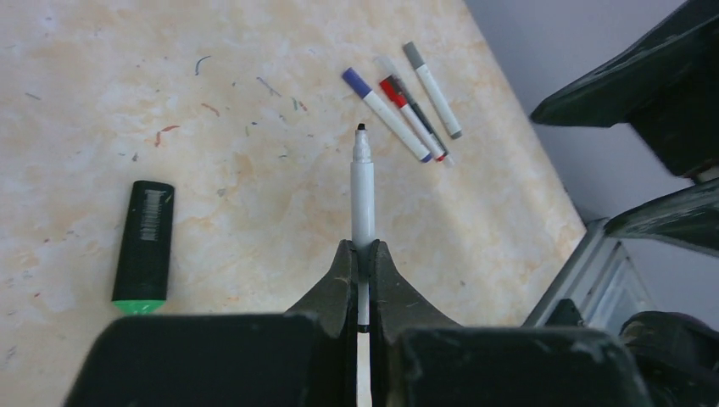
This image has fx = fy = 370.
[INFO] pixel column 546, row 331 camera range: 3.3 cm
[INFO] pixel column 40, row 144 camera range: 21.1 cm
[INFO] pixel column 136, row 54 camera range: 25.5 cm
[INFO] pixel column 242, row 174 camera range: 27.4 cm
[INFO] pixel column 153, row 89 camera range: 25.5 cm
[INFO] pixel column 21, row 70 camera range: 21.6 cm
